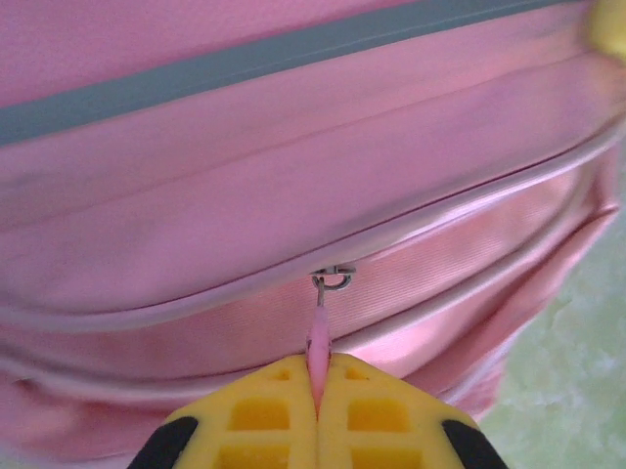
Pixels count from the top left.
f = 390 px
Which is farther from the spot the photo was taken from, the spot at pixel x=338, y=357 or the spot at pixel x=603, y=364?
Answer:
spot at pixel x=603, y=364
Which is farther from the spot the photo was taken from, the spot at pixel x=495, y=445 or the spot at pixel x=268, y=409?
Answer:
spot at pixel x=495, y=445
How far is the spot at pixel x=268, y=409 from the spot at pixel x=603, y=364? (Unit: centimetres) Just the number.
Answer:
28.7
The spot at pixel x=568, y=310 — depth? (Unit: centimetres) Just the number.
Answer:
25.7
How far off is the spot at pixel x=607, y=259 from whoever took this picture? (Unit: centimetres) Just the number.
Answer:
26.9
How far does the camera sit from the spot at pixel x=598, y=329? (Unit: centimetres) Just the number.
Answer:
26.2
